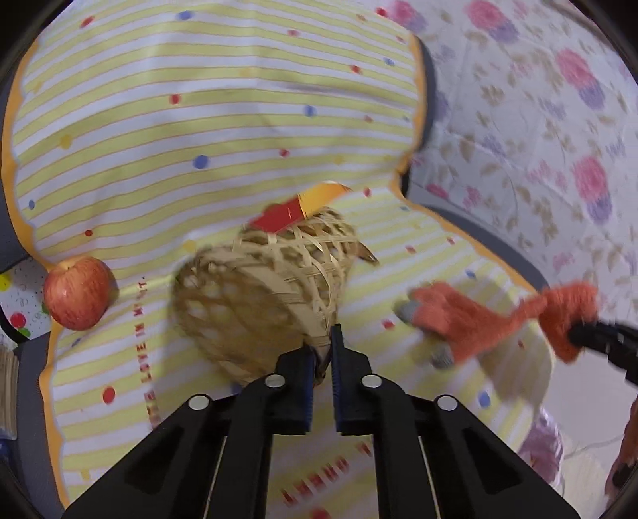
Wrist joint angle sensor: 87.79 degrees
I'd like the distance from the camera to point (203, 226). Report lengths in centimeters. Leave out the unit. 25
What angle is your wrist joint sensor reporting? 87.79 degrees
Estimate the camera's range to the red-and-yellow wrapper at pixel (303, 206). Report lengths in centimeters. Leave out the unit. 15
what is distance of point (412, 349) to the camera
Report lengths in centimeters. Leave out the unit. 18
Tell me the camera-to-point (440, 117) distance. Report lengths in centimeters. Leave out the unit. 49
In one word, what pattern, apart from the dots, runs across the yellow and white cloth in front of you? Stripes
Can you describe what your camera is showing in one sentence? My black gripper is at a small woven basket on a patterned cloth, with a red apple to the left, an orange-red glove-like item held by another black gripper to the right, and floral fabric behind.
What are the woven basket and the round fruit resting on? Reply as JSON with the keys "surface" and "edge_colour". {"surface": "patterned cloth", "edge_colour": "orange"}
